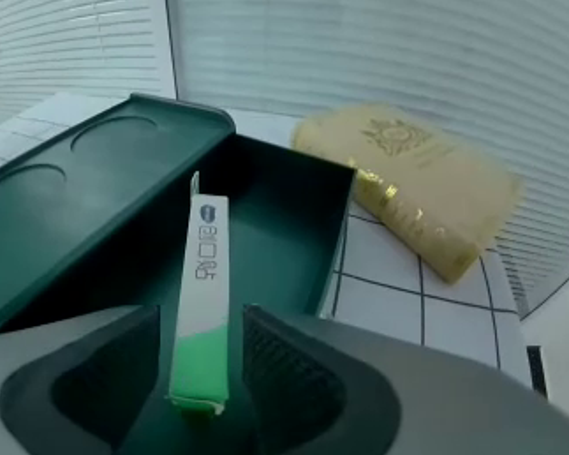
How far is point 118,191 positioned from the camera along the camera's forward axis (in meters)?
0.151

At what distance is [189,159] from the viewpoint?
183 mm

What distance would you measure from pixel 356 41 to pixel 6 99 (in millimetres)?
983

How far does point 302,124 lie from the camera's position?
0.300m

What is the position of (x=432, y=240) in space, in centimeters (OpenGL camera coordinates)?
(12.0, -1.3, -22.0)

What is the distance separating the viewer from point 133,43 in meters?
0.356

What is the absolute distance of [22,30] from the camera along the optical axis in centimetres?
31.4

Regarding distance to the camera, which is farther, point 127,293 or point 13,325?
point 127,293

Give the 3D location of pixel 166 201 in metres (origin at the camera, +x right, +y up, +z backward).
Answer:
(-0.079, 0.016, -0.168)

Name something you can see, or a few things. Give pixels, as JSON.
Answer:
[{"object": "carton", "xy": [205, 293]}]

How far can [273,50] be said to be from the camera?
36.8 centimetres

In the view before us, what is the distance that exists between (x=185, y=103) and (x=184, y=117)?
0.054ft

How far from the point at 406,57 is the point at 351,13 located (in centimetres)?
10.4

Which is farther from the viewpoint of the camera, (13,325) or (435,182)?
(435,182)

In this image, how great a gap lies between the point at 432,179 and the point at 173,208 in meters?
0.228

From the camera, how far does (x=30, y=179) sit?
0.140 meters

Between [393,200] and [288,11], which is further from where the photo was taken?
[288,11]

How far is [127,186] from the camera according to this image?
0.510 feet
